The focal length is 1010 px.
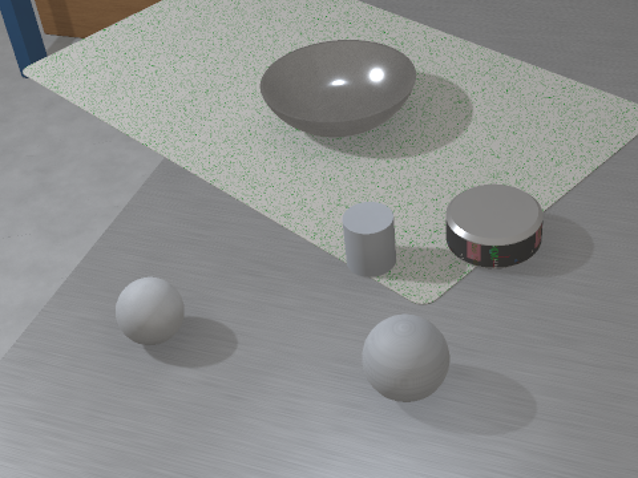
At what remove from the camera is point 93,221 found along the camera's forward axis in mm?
2056

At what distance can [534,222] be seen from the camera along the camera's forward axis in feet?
2.853

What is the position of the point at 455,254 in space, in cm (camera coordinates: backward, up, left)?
(-89.2, -1.4, -12.1)

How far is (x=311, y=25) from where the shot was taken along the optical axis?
125.3cm

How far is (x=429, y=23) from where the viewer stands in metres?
1.233

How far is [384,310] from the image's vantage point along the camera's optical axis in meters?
0.856

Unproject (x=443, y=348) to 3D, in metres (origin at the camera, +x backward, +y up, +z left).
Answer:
(-0.748, -0.082, -0.093)

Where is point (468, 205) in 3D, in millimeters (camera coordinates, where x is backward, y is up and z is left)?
(-896, 30, -133)

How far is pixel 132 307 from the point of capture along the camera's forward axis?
0.814 meters

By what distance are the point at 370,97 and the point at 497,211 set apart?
27.5 cm

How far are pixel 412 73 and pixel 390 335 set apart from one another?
15.83 inches

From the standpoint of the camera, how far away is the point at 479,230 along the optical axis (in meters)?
0.868

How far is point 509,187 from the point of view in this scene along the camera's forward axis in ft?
2.985

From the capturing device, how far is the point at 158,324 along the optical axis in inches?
32.13

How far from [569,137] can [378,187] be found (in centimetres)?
20.6
